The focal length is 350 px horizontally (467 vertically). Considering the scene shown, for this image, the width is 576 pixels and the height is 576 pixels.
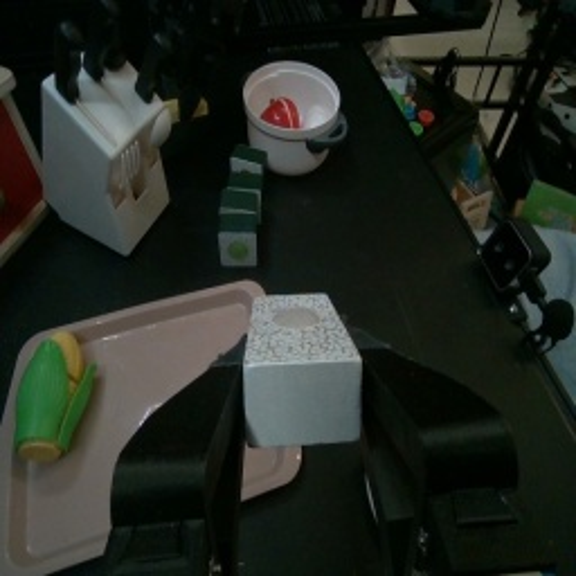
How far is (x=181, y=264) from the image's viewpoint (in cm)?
40.5

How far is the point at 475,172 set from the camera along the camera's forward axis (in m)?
0.81

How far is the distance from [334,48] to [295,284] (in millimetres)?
429

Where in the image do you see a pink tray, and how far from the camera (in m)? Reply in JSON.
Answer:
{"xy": [136, 385], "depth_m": 0.334}

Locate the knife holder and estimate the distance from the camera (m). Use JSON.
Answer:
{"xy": [102, 133], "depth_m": 0.323}

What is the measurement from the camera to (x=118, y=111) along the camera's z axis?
33.6 cm

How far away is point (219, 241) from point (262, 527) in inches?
8.68

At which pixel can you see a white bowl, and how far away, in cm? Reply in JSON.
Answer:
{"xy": [293, 115], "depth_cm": 49.3}

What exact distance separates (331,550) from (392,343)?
16.2 cm

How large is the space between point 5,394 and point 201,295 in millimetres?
191

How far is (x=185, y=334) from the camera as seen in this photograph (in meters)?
0.36

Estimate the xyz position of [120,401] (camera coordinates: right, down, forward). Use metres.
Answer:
(-0.157, 0.078, 0.327)

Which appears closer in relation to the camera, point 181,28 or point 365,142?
point 181,28

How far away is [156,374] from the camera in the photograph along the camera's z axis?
1.115 ft

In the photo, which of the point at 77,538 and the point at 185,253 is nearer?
the point at 77,538

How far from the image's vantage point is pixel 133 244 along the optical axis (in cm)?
40.6

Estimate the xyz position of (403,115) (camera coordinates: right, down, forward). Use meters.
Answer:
(0.186, -0.213, 0.570)

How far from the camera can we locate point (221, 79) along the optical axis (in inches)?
23.11

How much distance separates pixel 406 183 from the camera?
48.8 cm

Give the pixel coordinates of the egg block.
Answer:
(300, 358)

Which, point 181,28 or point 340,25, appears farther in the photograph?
point 340,25
